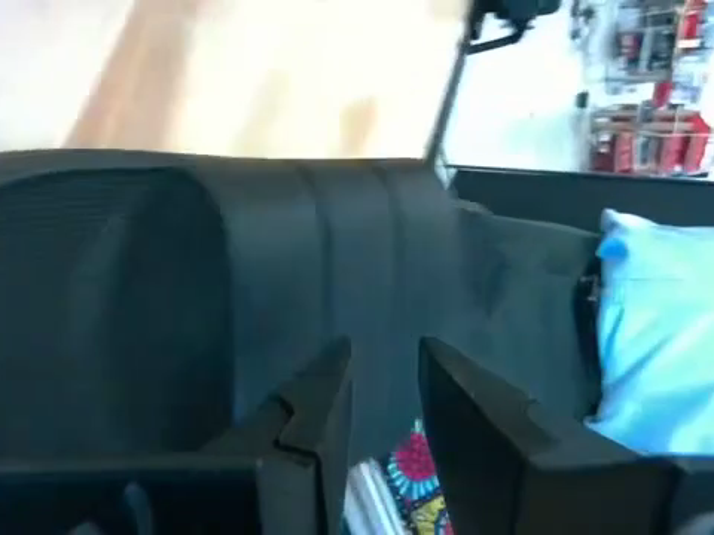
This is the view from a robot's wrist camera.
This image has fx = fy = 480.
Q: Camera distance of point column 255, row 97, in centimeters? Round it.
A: 19 centimeters
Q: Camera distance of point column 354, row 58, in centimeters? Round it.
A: 26 centimeters
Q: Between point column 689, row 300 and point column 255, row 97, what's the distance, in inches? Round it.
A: 21 inches
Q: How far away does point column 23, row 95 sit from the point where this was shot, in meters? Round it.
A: 0.12 meters
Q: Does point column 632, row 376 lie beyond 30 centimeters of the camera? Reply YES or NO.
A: YES
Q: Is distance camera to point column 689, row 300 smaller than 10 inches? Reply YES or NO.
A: NO
